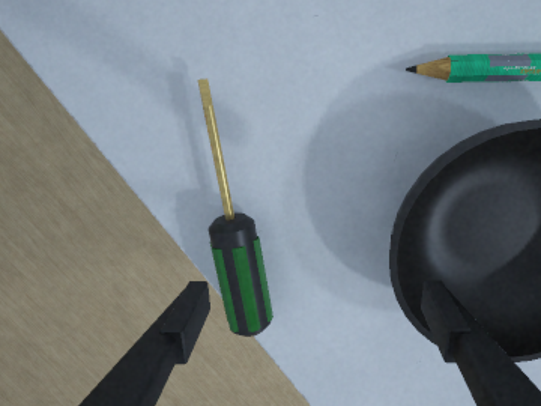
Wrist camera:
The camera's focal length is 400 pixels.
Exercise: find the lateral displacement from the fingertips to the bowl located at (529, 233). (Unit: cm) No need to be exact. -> 10 centimetres to the right
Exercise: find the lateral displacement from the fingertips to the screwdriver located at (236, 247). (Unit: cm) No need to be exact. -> 3 centimetres to the left
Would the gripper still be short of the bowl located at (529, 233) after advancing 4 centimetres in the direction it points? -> yes
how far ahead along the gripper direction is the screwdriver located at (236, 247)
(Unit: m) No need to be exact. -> around 0.05 metres
